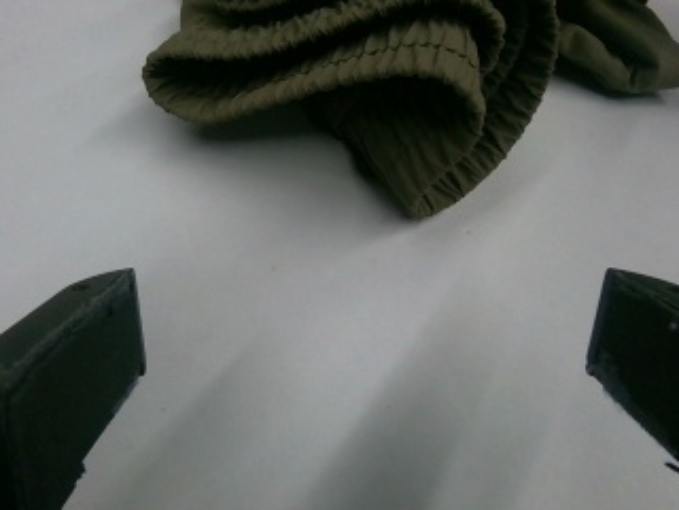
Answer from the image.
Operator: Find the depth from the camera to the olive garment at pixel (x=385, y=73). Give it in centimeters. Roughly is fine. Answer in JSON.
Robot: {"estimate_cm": 12}
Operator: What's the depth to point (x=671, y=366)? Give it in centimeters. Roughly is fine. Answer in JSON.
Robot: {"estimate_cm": 7}
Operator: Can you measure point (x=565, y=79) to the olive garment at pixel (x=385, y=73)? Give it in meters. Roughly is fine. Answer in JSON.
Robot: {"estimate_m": 0.18}
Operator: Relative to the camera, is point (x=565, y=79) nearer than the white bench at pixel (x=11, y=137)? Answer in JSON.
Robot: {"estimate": false}
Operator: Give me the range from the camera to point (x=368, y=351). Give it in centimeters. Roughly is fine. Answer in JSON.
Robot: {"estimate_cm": 14}
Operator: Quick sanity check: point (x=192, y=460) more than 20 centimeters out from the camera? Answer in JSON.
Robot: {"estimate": false}
